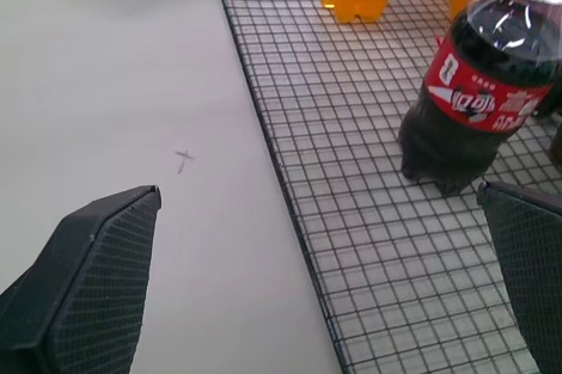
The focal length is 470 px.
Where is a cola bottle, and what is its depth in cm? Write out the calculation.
Position in the image: (494, 67)
Edges: (450, 30), (551, 83)
Size in pixels = sqrt((551 - 450)**2 + (83 - 30)**2) = 114 px
Physical size ~ 5.7 cm
Distance = focal length * physical size / size in pixels = 470 * 5.7 / 114 = 23.5 cm
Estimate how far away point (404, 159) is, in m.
0.30
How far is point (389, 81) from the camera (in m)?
0.37
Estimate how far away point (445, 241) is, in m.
0.28
